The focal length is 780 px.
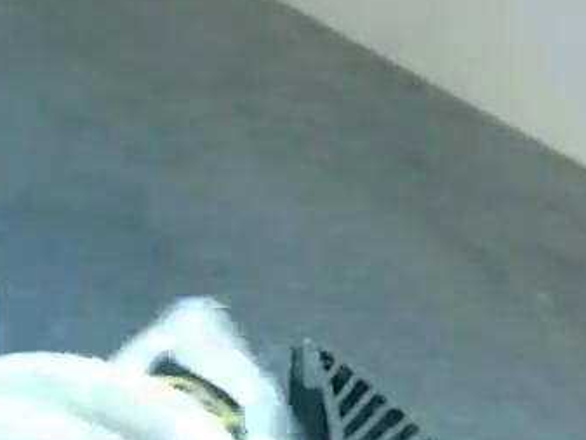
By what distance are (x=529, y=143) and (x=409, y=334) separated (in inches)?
6.24

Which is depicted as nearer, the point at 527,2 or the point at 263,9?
the point at 527,2

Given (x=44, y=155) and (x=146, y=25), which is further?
(x=146, y=25)

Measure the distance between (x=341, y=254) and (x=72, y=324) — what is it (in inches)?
5.06

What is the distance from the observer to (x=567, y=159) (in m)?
0.446

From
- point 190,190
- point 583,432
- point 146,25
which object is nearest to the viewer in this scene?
point 583,432

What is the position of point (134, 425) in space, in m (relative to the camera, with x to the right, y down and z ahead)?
(-0.019, 0.024, 0.095)

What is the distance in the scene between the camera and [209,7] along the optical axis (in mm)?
500

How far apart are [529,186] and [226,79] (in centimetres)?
18.3

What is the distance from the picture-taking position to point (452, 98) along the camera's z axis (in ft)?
1.540

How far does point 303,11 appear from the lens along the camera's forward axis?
50.7 centimetres

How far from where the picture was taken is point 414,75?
18.88 inches

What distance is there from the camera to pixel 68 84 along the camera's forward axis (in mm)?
442

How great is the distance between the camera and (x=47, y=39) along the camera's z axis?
46.4 centimetres

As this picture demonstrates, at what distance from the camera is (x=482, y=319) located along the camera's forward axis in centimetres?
36.9

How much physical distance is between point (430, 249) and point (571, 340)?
0.080m

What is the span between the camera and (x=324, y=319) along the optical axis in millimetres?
361

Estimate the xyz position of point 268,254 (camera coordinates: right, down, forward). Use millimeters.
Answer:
(-12, 17, 381)

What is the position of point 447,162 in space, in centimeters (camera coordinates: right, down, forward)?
(8.6, -3.2, 43.3)

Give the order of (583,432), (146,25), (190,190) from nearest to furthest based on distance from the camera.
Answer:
1. (583,432)
2. (190,190)
3. (146,25)

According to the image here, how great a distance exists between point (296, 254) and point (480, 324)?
0.094m

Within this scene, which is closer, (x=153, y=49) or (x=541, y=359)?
(x=541, y=359)

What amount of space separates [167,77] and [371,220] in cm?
14.9
